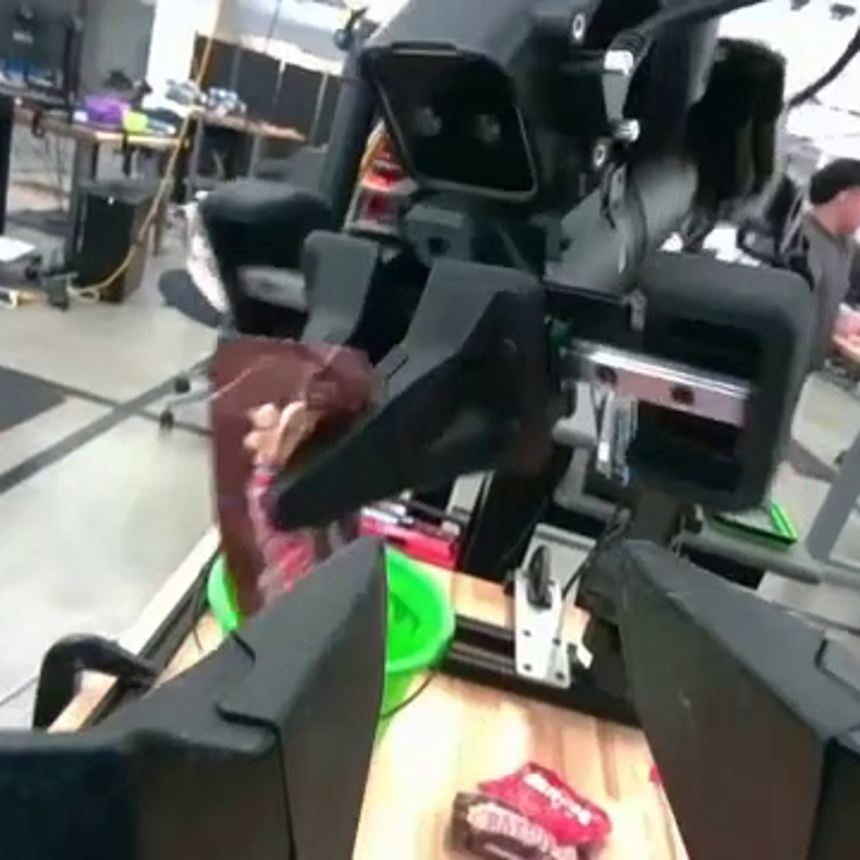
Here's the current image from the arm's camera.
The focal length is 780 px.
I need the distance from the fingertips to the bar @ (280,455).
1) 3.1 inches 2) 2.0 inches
1
